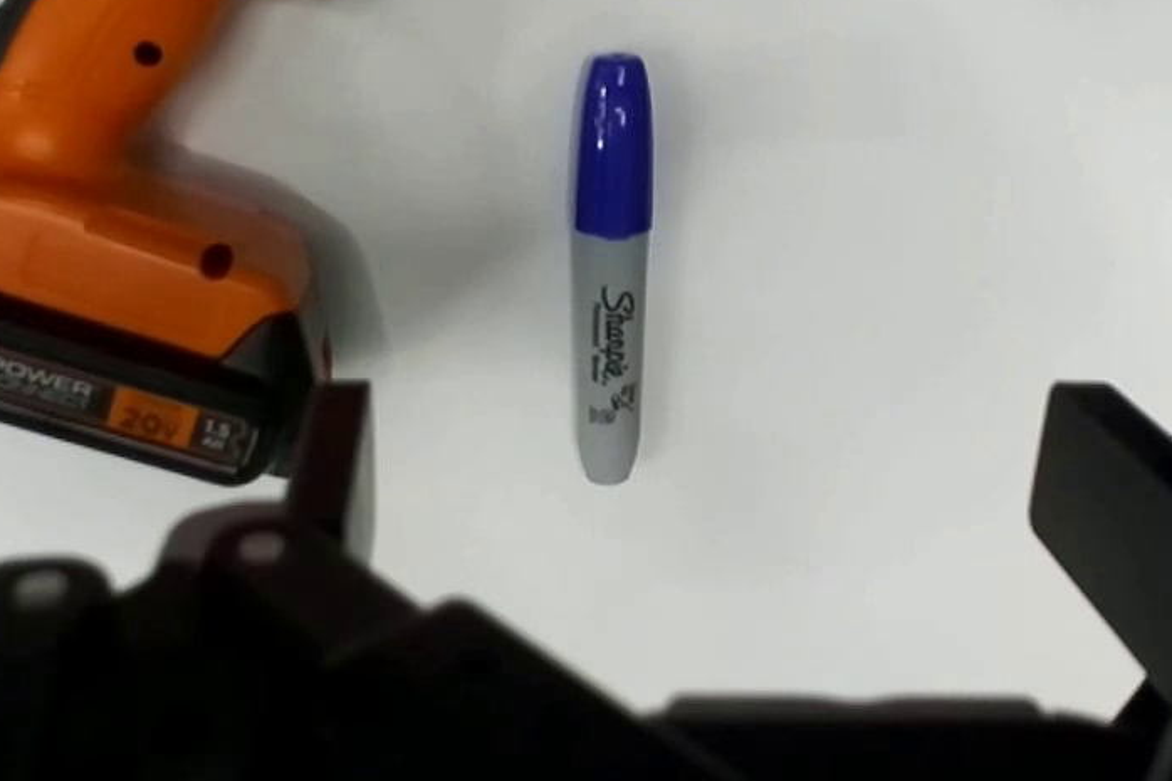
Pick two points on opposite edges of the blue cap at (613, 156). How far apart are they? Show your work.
Real span: about 5.0 cm
Endpoints: (613, 54), (613, 239)
Span in pixels = 239 - 54 = 185 px
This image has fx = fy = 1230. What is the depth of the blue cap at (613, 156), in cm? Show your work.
Distance from the camera = focal length * real span / span in pixels = 1230 * 5.0 / 185 = 33.2 cm
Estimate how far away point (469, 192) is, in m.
0.356
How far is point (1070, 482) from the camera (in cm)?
15.1
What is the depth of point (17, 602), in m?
0.105
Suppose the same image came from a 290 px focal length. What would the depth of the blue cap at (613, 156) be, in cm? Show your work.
Distance from the camera = focal length * real span / span in pixels = 290 * 5.0 / 185 = 7.8 cm
